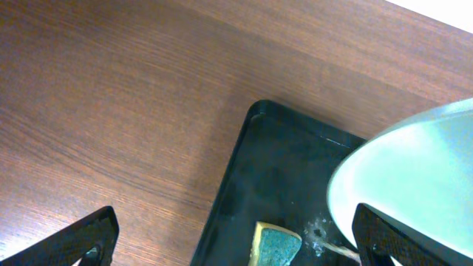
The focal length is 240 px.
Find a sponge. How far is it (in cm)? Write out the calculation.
Pixel: (276, 241)
Opposite edges: (253, 243), (297, 251)
Size in pixels = sqrt((297 - 253)**2 + (251 - 243)**2) = 45 px
Actual size ~ 5.3 cm
Distance from the camera = focal length * actual size / size in pixels = 240 * 5.3 / 45 = 28.3 cm
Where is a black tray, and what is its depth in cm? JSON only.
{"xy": [291, 148], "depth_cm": 33.5}
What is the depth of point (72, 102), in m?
0.32
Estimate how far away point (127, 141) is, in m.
0.32
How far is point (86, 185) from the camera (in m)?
0.30
